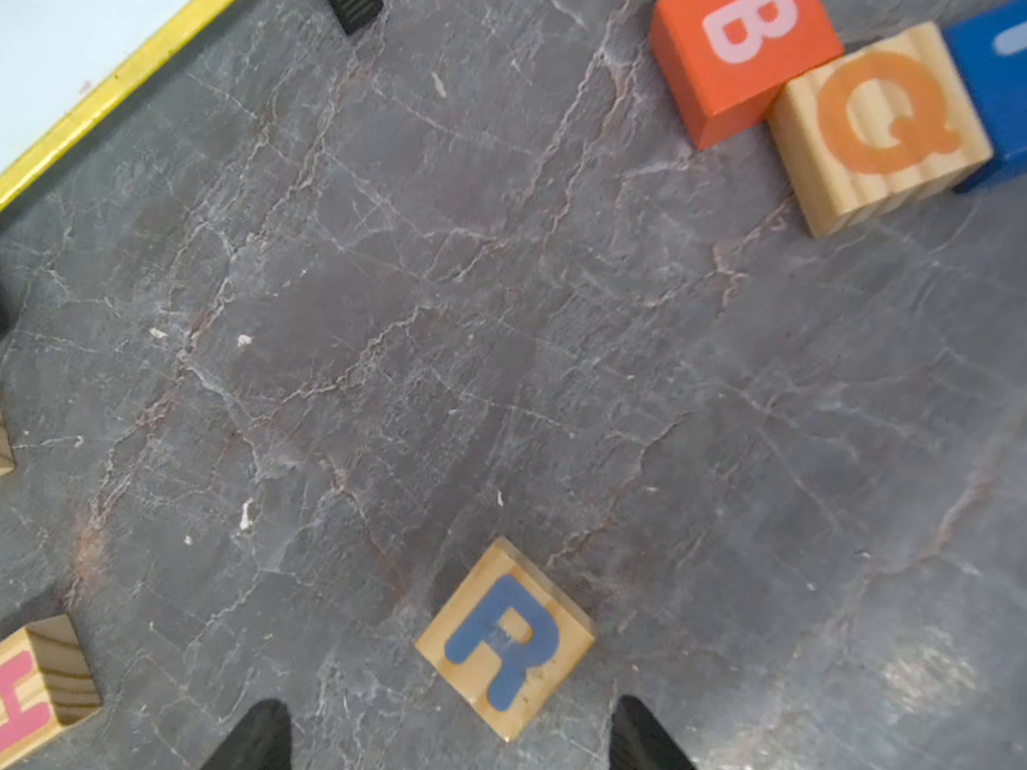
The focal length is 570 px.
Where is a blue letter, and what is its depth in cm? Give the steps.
Location: (507, 595)
Opposite edges: (471, 614), (532, 668)
Size in pixels = √((532 - 471)² + (668 - 614)²) = 81 px
True size ≈ 1.7 cm
Depth = focal length × true size / size in pixels = 570 × 1.7 / 81 = 12.0 cm
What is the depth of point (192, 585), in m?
0.167
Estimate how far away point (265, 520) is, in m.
0.162
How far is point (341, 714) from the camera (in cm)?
15.3
